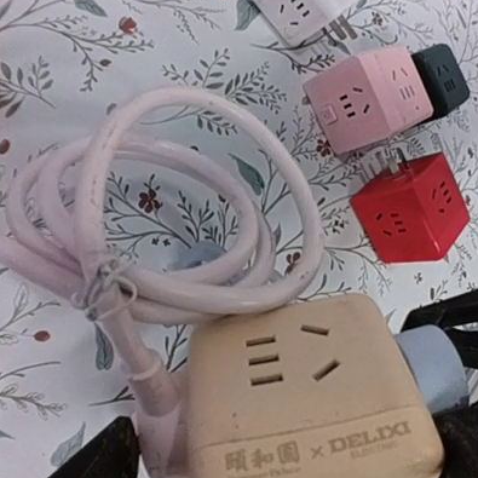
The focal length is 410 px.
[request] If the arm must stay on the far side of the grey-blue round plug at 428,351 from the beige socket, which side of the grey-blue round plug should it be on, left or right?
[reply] Right
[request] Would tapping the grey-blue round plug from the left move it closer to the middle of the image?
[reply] No
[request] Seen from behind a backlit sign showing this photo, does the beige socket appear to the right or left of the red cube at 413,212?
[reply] Right
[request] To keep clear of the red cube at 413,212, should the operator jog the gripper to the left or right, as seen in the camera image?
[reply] Left
